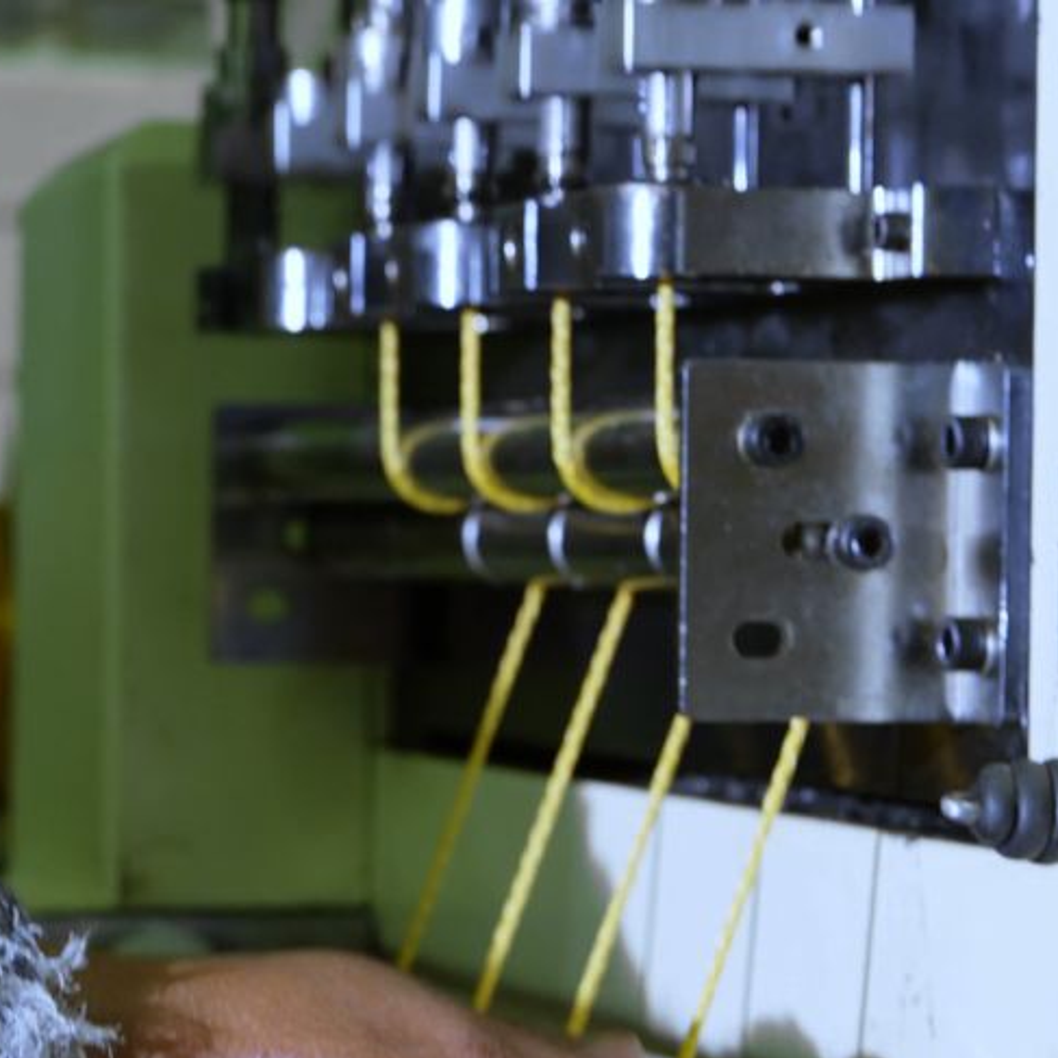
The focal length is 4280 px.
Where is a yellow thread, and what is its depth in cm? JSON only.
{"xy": [557, 789], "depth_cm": 96.3}
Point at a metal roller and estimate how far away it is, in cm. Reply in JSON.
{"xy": [494, 548], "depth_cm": 98.3}
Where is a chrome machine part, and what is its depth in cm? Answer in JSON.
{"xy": [846, 544], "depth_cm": 86.5}
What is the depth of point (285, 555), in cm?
110.3
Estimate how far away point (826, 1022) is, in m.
0.911
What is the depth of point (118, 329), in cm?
116.1
